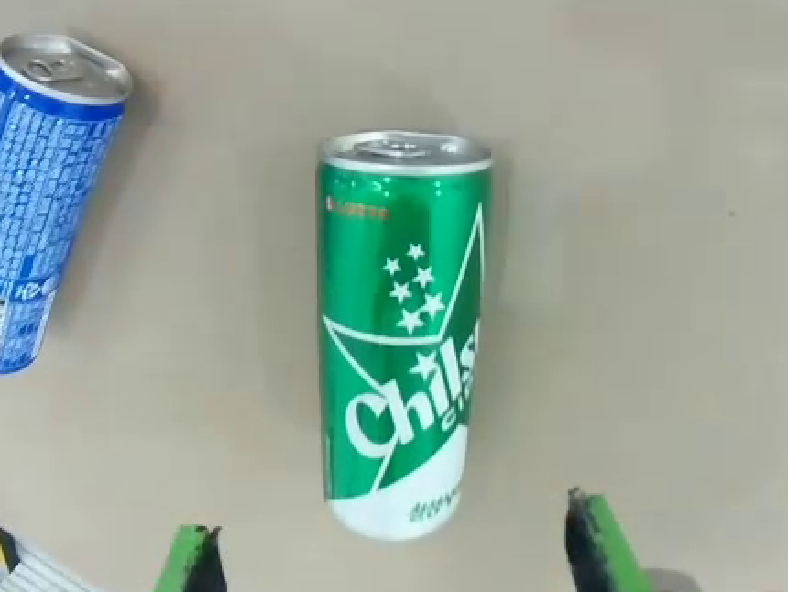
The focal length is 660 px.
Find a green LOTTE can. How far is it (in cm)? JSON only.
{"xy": [400, 195], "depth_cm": 16.7}
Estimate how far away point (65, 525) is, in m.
0.345
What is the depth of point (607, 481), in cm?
25.3
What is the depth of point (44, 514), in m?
0.345
